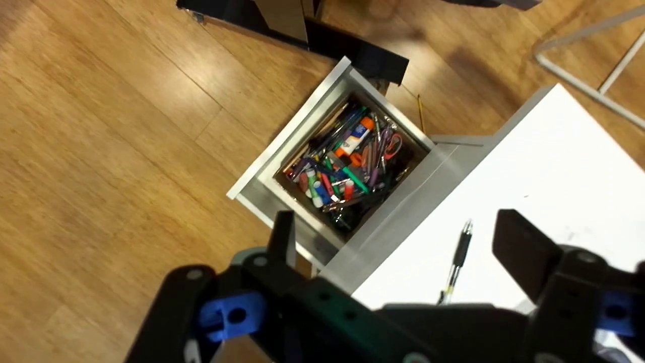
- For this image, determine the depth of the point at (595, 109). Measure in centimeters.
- 113.0 cm
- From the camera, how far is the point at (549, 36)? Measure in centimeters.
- 109.7 cm
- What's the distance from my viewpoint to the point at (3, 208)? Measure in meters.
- 1.156 m
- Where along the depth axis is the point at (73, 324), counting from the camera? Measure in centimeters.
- 121.8 cm
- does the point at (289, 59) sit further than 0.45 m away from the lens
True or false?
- True
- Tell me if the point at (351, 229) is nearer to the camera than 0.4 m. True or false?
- False
